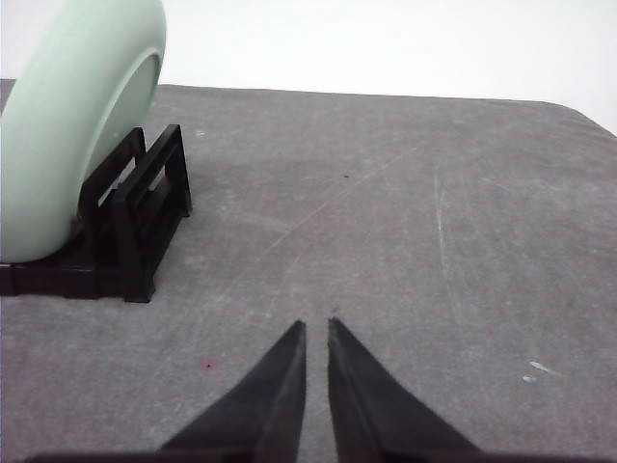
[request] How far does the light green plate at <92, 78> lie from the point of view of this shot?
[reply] It's about 0.208 metres away.
